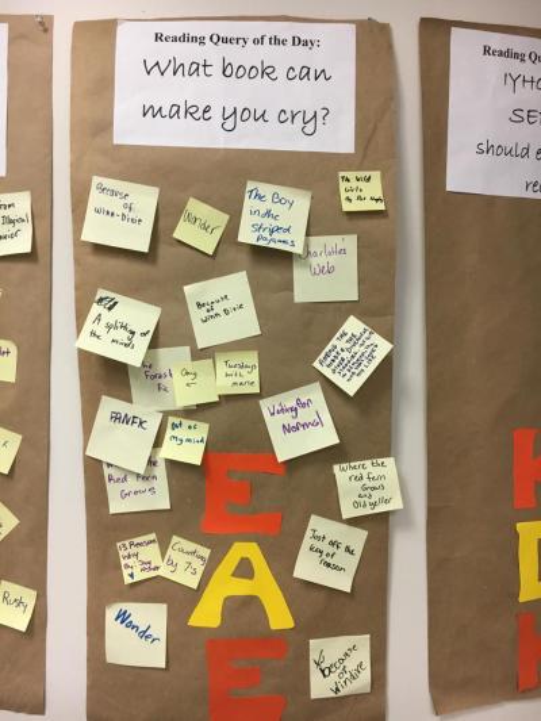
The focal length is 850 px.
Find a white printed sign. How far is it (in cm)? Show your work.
Position in the image: (236, 85)
Endpoints: (116, 83), (355, 88)
Apparent size = sqrt((355 - 116)**2 + (88 - 83)**2) = 239 px
True size ~ 27.1 cm
Depth = focal length * true size / apparent size = 850 * 27.1 / 239 = 96.4 cm
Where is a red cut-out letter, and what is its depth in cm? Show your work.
Position in the image: (237, 493)
Endpoints: (236, 453), (238, 532)
Apparent size = sqrt((238 - 236)**2 + (532 - 453)**2) = 79 px
True size ~ 9.1 cm
Depth = focal length * true size / apparent size = 850 * 9.1 / 79 = 97.9 cm
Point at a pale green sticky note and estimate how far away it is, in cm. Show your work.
Position in the image: (118, 328)
Endpoints: (81, 330), (156, 323)
Apparent size = sqrt((156 - 81)**2 + (330 - 323)**2) = 75 px
True size ~ 8.5 cm
Depth = focal length * true size / apparent size = 850 * 8.5 / 75 = 96.3 cm
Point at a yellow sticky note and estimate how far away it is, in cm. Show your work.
Position in the image: (119, 214)
Endpoints: (88, 204), (153, 223)
Apparent size = sqrt((153 - 88)**2 + (223 - 204)**2) = 68 px
True size ~ 7.7 cm
Depth = focal length * true size / apparent size = 850 * 7.7 / 68 = 96.2 cm
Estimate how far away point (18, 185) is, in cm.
97.8
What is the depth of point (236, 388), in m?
0.98
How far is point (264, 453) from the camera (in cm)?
98.4
